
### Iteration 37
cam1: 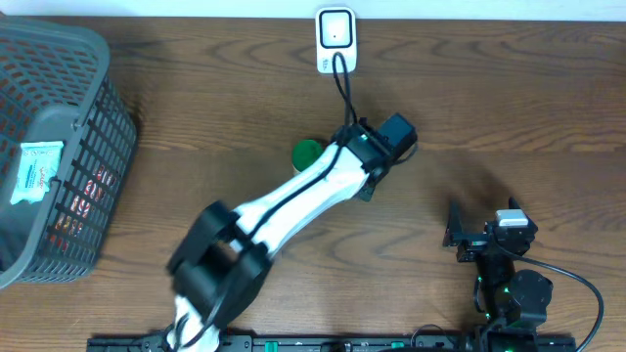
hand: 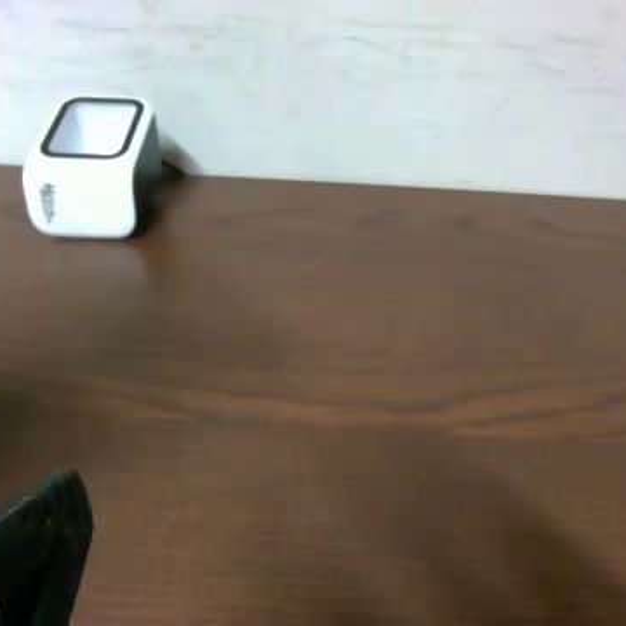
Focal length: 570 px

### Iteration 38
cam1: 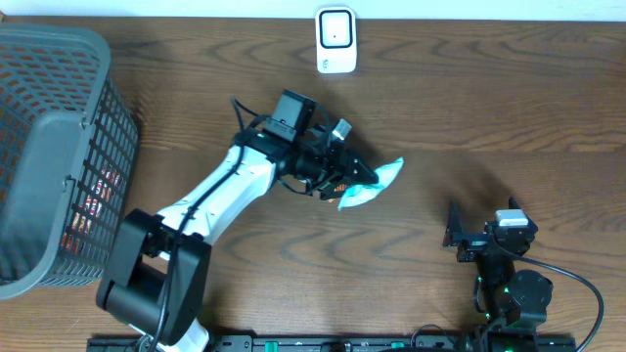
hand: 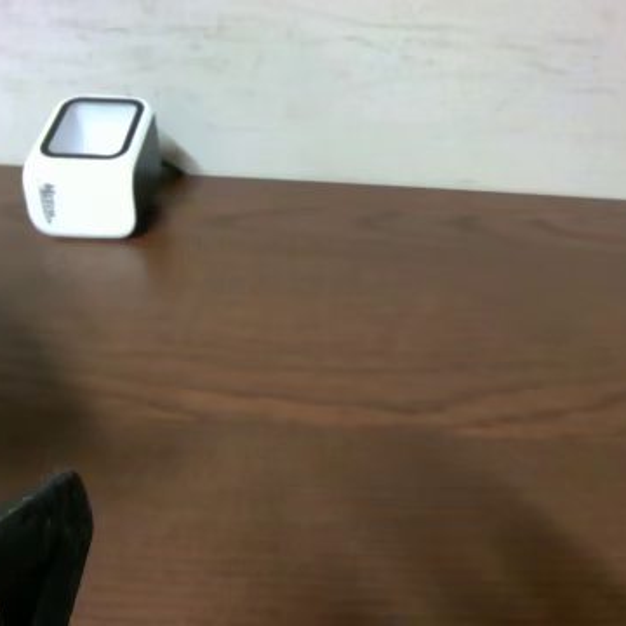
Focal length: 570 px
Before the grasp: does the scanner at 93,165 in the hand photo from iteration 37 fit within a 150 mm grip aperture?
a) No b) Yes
b

